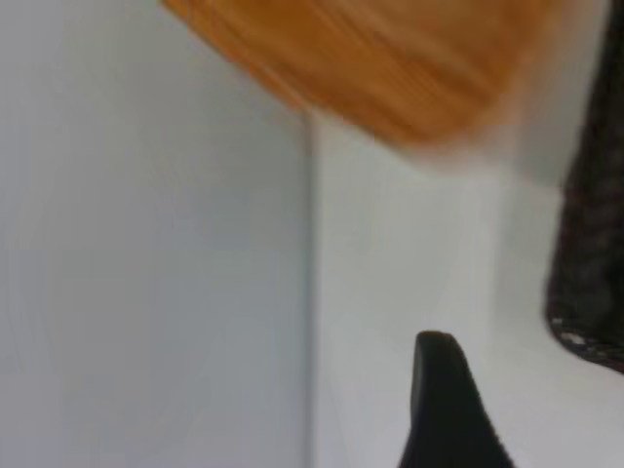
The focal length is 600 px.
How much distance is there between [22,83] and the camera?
428 millimetres

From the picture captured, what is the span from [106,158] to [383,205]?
236mm

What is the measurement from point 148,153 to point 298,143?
168mm

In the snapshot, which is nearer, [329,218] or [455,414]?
[455,414]

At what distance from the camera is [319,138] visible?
22.64 inches

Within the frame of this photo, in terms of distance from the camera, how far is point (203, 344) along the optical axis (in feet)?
1.86

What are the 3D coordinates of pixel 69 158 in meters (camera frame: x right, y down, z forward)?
(-0.187, -0.062, 0.452)

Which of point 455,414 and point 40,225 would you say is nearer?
point 455,414

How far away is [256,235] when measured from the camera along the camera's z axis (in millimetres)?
589

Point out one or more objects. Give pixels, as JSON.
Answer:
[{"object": "brown basket", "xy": [390, 58]}]

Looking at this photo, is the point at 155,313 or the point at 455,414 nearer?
the point at 455,414

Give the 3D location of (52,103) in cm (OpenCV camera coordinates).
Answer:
(-19.5, -10.1, 44.1)

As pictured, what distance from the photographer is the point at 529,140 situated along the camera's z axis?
458mm

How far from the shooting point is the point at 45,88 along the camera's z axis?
1.434 ft

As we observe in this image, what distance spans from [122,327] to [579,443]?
37.3 centimetres

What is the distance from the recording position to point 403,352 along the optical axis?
0.56 meters

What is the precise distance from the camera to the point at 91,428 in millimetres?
504

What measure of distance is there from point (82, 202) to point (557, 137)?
14.23 inches
